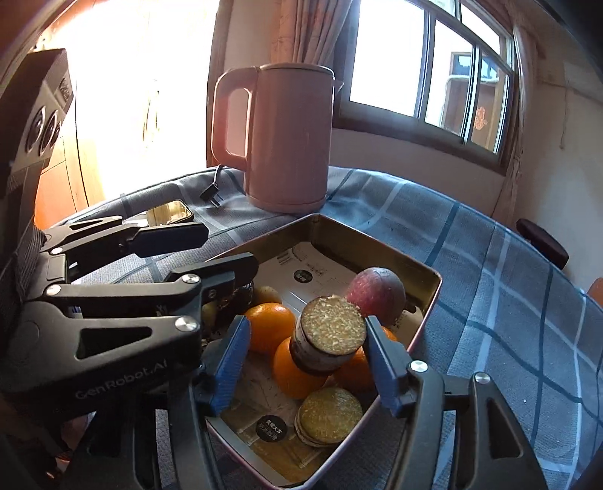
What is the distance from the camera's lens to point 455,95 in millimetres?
1050

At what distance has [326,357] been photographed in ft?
0.315

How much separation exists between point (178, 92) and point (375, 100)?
62.94 inches

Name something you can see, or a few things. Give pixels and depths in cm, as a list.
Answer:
- cut stalk [329, 335]: 10.0 cm

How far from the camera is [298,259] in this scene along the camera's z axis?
247mm

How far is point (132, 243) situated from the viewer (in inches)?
4.27

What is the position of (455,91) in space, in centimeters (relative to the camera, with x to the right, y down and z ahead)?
(106.0, -117.7, 103.0)

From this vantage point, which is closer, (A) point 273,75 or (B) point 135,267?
(B) point 135,267

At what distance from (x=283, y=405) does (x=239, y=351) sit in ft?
0.211

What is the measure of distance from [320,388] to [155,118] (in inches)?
98.62

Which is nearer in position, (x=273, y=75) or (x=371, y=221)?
(x=273, y=75)

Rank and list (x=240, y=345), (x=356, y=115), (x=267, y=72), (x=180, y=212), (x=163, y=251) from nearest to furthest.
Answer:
1. (x=240, y=345)
2. (x=163, y=251)
3. (x=267, y=72)
4. (x=180, y=212)
5. (x=356, y=115)

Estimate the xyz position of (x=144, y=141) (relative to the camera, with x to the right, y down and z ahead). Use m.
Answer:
(-1.581, -1.173, 1.669)

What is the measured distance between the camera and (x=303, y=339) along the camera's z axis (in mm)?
101

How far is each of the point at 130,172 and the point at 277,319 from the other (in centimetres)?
229.1

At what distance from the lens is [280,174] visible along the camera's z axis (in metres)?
0.324

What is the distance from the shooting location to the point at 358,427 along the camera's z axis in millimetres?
81

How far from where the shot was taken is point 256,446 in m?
0.100
